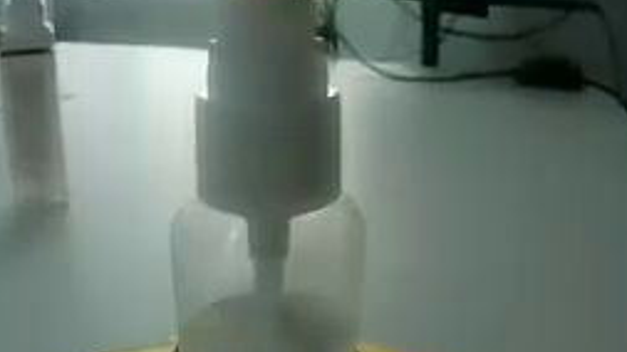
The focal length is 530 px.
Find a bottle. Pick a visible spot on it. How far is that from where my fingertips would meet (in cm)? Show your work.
Where the fingertips would meet: pixel (231, 327), depth ~ 12.4 cm
Bottle: pixel (268, 244), depth ~ 7.6 cm
Forward = object depth - fingertip depth = 7.6 - 12.4 = -4.8 cm
Right of the fingertips ~ 0.7 cm
Down from the fingertips ~ -3.3 cm
Distance = sqrt(forward**2 + right**2 + down**2) = sqrt((-4.8)**2 + 0.7**2 + (-3.3)**2) = 5.9 cm
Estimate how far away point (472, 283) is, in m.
0.183
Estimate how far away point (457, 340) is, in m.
0.149
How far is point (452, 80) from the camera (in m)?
0.649
